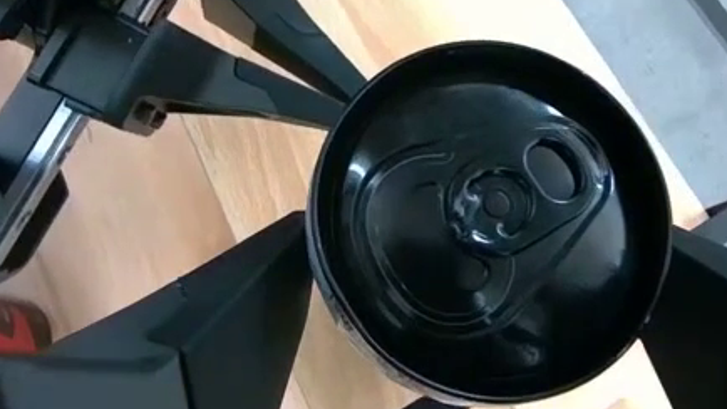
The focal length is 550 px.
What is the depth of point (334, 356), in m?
0.213
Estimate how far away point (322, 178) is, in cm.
8.6
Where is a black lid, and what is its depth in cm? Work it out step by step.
Position in the image: (489, 198)
Endpoints: (334, 131), (645, 314)
Apparent span = sqrt((645 - 334)^2 + (314 - 131)^2) = 361 px
Physical span: about 5.8 cm
Distance = focal length * physical span / apparent span = 550 * 5.8 / 361 = 8.8 cm
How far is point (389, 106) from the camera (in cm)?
9.3
